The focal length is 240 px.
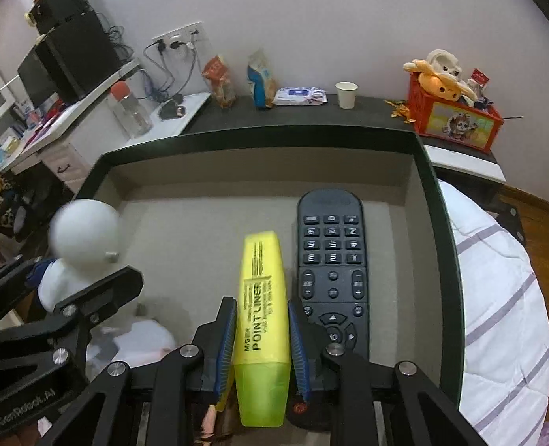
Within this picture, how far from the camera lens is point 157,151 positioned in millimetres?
186

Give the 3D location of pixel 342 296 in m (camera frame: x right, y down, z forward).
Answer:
(0.038, 0.040, 0.127)

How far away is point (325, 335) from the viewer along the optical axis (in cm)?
8.6

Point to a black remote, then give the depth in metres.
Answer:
(332, 258), 0.138 metres

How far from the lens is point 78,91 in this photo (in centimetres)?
60.6

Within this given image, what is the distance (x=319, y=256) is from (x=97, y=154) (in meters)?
0.968

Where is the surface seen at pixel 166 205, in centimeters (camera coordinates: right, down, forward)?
(-9.8, -1.8, 20.9)

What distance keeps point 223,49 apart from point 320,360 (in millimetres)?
1038

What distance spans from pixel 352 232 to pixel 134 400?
140mm

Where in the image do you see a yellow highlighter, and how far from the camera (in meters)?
(263, 290), 0.114 meters

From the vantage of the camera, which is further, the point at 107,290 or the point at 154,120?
the point at 154,120

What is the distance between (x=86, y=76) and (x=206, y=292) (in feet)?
3.415

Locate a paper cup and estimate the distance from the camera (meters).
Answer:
(346,94), 0.738 meters

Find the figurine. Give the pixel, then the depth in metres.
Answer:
[85,238], 0.095 metres

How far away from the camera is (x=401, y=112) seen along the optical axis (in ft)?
2.410

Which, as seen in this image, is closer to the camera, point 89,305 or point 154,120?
point 89,305

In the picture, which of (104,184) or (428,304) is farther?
(104,184)

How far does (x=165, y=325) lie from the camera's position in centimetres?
14.7

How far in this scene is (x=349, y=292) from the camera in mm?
127

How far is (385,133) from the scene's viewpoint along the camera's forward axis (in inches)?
5.72

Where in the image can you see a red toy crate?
(454, 118)

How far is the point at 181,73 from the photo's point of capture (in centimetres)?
87.5
